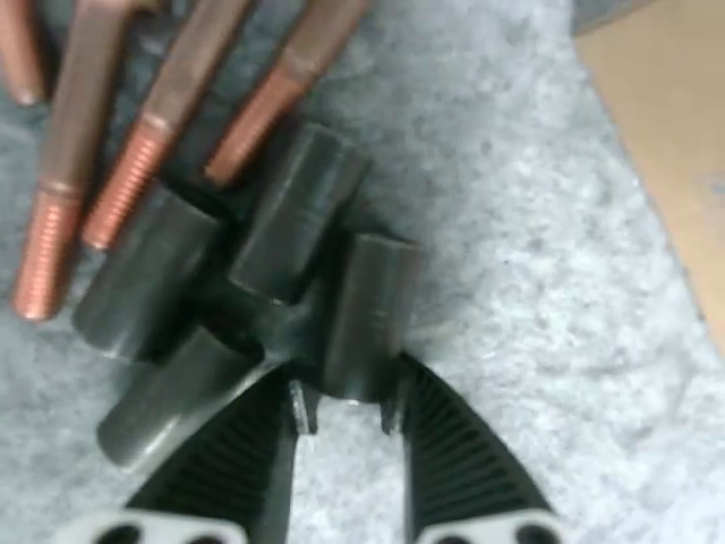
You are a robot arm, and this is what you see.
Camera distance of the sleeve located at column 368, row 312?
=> roughly 10.1cm
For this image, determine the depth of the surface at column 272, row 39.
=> roughly 9.0cm
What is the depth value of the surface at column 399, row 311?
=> roughly 10.2cm
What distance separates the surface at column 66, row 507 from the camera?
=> roughly 11.2cm
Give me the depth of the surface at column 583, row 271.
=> roughly 10.4cm
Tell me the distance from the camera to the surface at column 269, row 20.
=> roughly 9.0cm
